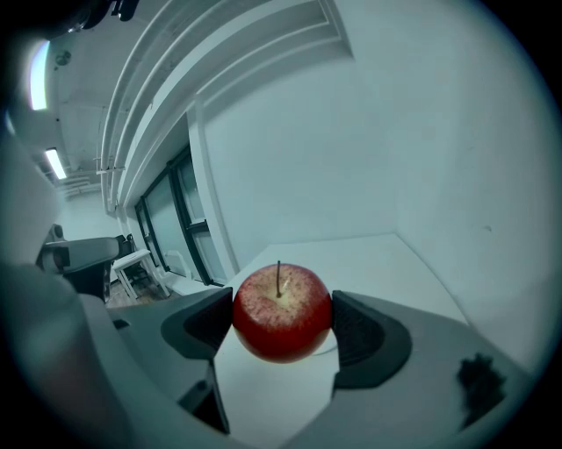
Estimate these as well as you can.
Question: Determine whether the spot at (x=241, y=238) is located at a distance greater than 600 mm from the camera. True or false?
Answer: True

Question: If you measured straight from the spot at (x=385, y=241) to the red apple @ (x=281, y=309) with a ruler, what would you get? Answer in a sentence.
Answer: The Euclidean distance from the spot at (x=385, y=241) to the red apple @ (x=281, y=309) measures 541 mm.

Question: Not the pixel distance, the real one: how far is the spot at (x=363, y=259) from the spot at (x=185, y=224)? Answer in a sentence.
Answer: The 3D distance between the spot at (x=363, y=259) and the spot at (x=185, y=224) comes to 1803 mm.

